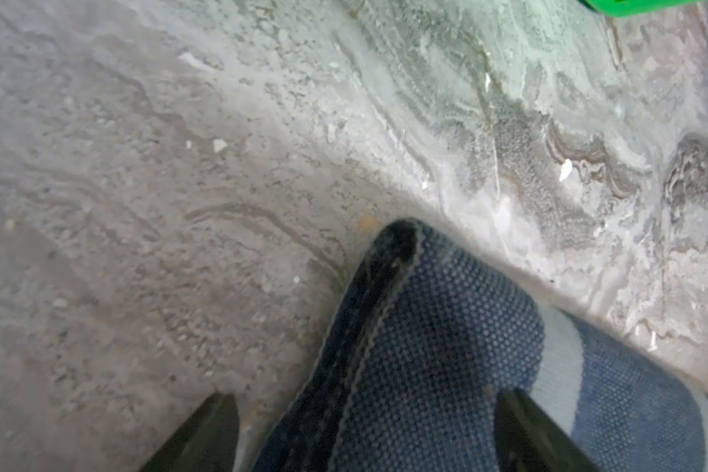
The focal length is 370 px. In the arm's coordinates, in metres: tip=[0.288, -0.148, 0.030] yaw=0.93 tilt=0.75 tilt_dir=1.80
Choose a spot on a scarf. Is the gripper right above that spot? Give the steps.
Scarf: at (447, 370)
Going straight down, the gripper lands at: (366, 403)
Error right in the image: about 0.021 m
Error up in the image: about 0.006 m
Image right, in the arm's axes = (cos(yaw), sin(yaw)) = (cos(0.93), sin(0.93)) = (0.598, 0.802)
Image up, in the arm's axes = (-sin(yaw), cos(yaw)) = (-0.802, 0.598)
Move = error right * image right + error up * image up = 0.021 * (0.598, 0.802) + 0.006 * (-0.802, 0.598) = (0.008, 0.020) m
Target = tip + move = (0.288, -0.148) + (0.008, 0.020) = (0.296, -0.128) m
Length of the move = sqrt(0.008^2 + 0.020^2) = 0.022 m
Lined up (within 0.02 m)? 0.022 >= 0.02, so no
